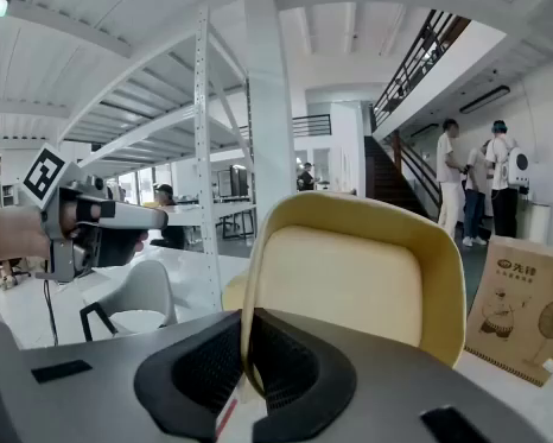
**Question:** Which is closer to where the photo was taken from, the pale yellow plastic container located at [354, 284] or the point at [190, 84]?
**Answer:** pale yellow plastic container located at [354, 284]

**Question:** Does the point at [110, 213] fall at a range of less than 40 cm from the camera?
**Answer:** Yes

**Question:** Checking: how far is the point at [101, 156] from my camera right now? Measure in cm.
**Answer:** 71

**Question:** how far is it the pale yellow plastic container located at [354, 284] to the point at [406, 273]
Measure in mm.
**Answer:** 56

